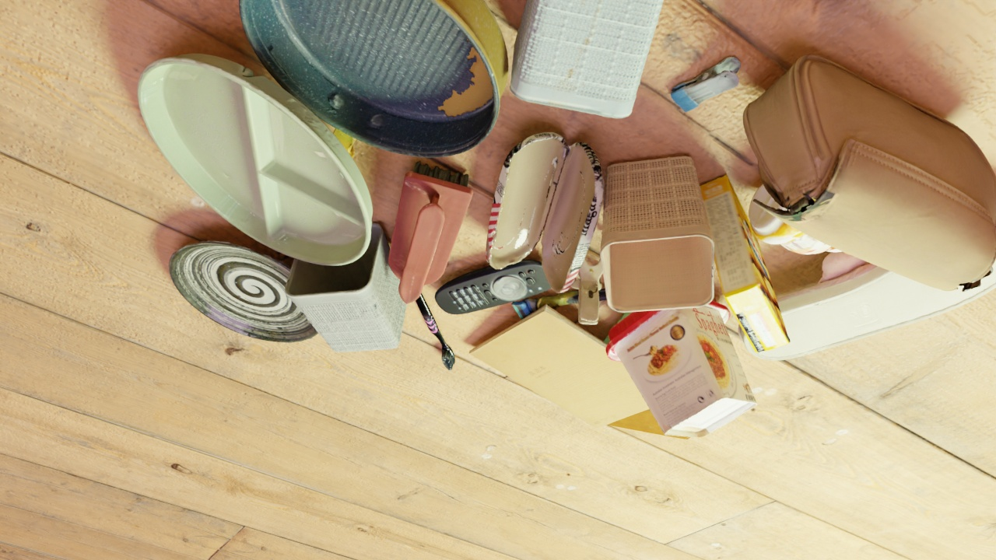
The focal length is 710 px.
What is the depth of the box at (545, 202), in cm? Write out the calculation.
Edge pixels: (549, 132), (503, 269)
Actual size parallel to the image plane ≈ 13.1 cm
Apparent size = sqrt((549 - 503)^2 + (269 - 132)^2) = 145 px
Depth = focal length * actual size / apparent size = 710 * 13.1 / 145 = 64.1 cm
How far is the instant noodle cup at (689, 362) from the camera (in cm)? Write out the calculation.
Edge pixels: (652, 311), (699, 436)
Actual size parallel to the image plane ≈ 13.8 cm
Apparent size = sqrt((699 - 652)^2 + (436 - 311)^2) = 134 px
Depth = focal length * actual size / apparent size = 710 * 13.8 / 134 = 73.1 cm
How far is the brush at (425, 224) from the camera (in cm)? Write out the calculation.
Edge pixels: (443, 167), (407, 303)
Actual size parallel to the image plane ≈ 13.6 cm
Apparent size = sqrt((443 - 407)^2 + (303 - 167)^2) = 141 px
Depth = focal length * actual size / apparent size = 710 * 13.6 / 141 = 68.5 cm
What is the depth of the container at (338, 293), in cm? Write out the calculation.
Edge pixels: (376, 223), (335, 350)
Actual size parallel to the image plane ≈ 14.0 cm
Apparent size = sqrt((376 - 335)^2 + (350 - 223)^2) = 133 px
Depth = focal length * actual size / apparent size = 710 * 14.0 / 133 = 74.7 cm
